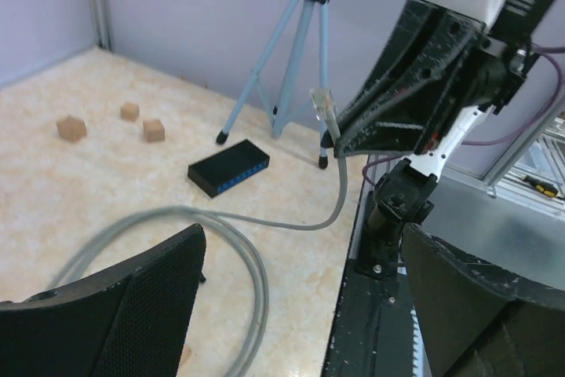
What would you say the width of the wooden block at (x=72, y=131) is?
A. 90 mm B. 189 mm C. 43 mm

C

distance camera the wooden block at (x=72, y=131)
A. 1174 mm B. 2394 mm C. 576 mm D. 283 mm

C

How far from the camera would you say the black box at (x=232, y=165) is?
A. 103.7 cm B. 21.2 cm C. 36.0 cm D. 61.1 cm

D

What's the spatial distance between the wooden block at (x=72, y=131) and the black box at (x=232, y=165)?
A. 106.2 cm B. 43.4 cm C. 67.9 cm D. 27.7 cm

D

